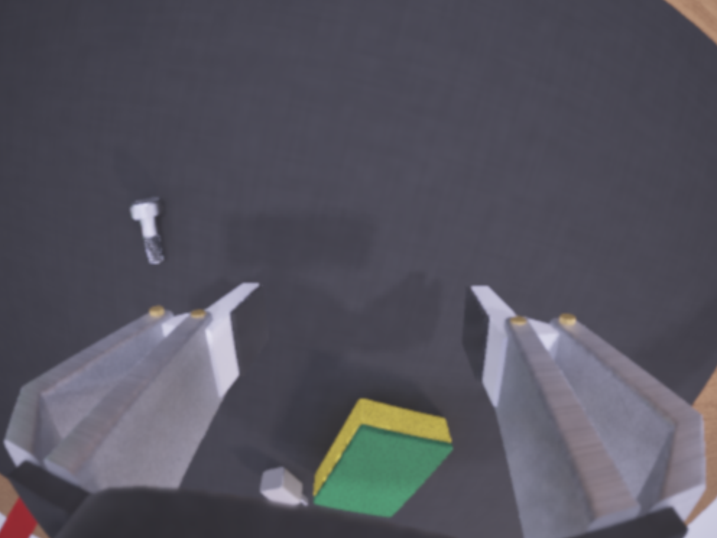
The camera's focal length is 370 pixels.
Input: Can you tell how far the bolt at (149,226) is from the camera? Roughly is fine. Use a full sentence.
Output: The bolt at (149,226) is at a depth of 0.18m.
Input: Can you tell how far the charger at (282,486) is from the camera? Roughly is fine. Use a full sentence.
Output: The charger at (282,486) is at a depth of 0.26m.
Input: Can you tell how far the sponge at (380,459) is from the camera? Roughly is fine. Use a full sentence.
Output: The sponge at (380,459) is at a depth of 0.23m.
